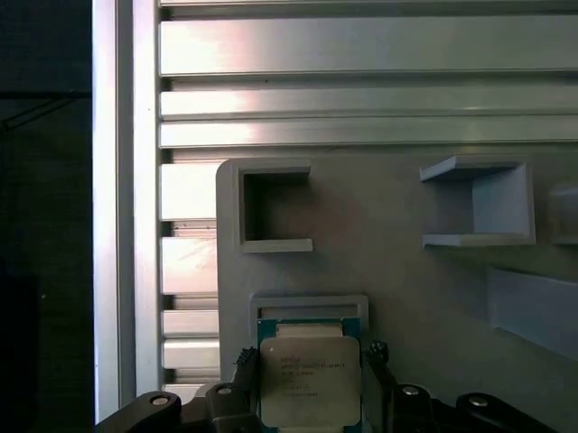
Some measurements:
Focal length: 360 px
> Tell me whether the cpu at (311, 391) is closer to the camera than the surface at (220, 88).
yes
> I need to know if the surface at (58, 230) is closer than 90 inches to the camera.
yes
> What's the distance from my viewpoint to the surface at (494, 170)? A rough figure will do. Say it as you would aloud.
six inches
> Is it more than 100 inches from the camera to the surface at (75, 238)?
no
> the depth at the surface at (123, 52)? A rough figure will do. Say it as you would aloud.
eight inches
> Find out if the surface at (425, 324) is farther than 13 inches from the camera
no
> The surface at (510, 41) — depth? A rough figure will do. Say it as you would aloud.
eight inches
